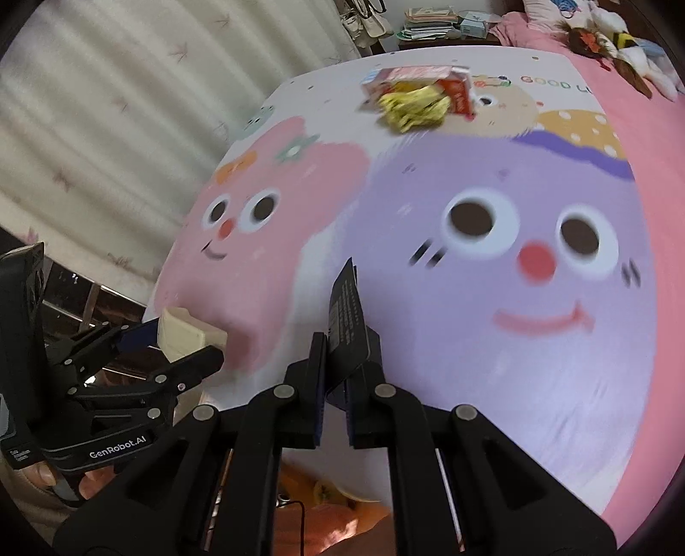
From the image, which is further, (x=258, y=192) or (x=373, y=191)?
(x=258, y=192)

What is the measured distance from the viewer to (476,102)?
0.241 metres

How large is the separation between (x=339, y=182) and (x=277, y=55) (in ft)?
2.076

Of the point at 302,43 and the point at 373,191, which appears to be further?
the point at 302,43

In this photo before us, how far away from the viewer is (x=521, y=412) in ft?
0.416

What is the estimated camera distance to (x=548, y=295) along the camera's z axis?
0.146 metres

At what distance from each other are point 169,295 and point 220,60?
539mm

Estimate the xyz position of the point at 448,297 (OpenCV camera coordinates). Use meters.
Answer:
(0.078, 0.014, 0.182)

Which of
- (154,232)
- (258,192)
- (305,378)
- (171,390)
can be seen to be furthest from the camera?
(154,232)

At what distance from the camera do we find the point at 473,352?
6.27 inches

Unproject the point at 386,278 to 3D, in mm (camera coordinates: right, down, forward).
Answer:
(35, 0, 209)

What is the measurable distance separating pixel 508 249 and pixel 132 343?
0.294 metres

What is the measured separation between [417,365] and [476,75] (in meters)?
0.394

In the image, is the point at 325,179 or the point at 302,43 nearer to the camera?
the point at 325,179

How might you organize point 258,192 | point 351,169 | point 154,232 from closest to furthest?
point 351,169 < point 258,192 < point 154,232

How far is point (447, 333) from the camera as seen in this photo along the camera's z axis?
172mm

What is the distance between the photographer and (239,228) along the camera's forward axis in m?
0.325

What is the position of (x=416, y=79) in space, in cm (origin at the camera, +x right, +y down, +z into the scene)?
(8.4, -22.0, 22.5)

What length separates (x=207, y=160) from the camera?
1.688 ft

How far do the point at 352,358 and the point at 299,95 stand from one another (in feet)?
1.781

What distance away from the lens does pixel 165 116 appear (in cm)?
39.3

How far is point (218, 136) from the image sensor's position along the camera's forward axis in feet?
1.596

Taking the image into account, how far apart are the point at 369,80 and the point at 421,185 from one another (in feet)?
0.555
